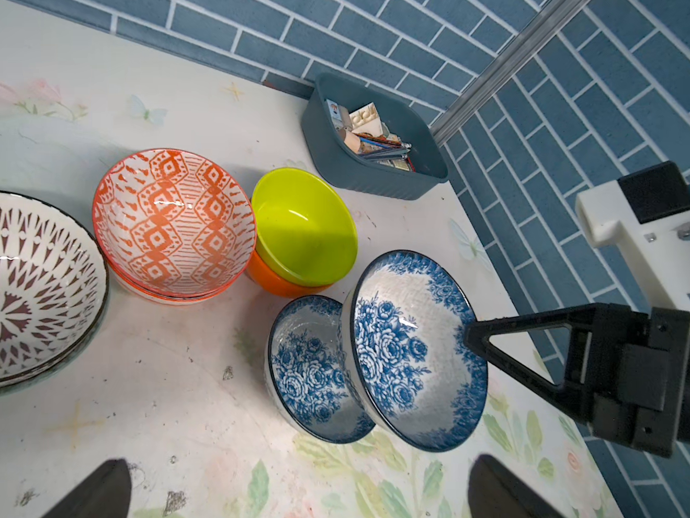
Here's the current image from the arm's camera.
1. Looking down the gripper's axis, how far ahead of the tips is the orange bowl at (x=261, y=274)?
218 mm
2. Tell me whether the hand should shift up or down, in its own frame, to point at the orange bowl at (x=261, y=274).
down
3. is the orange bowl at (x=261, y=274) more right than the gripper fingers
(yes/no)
no
